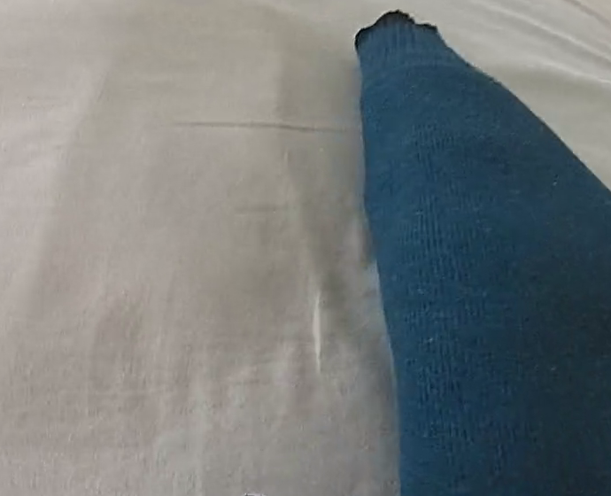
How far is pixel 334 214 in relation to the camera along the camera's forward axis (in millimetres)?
191

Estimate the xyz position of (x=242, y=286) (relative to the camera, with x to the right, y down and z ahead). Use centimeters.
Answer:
(-1.9, 1.1, 16.2)

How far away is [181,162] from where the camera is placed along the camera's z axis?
0.604 ft

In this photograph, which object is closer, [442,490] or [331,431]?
[442,490]

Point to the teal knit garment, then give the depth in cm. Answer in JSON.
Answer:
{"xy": [534, 363], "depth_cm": 12.9}

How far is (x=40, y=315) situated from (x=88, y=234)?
0.03m

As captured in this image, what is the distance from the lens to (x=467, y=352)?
0.13m

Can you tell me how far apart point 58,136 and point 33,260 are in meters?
0.05

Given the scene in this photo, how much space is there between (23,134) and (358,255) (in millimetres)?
128

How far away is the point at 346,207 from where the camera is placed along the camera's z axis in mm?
195

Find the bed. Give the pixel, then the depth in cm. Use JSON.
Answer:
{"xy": [47, 186], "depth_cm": 16.2}

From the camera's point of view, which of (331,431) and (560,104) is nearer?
(331,431)

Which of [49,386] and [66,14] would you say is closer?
[49,386]

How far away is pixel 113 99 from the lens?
192 millimetres

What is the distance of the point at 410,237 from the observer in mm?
153

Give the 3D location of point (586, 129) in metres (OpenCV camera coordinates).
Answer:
(0.171, -0.082, 0.307)

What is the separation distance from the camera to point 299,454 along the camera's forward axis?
13.6 cm

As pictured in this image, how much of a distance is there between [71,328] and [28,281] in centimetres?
2.0

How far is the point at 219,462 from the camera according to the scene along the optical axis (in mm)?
129
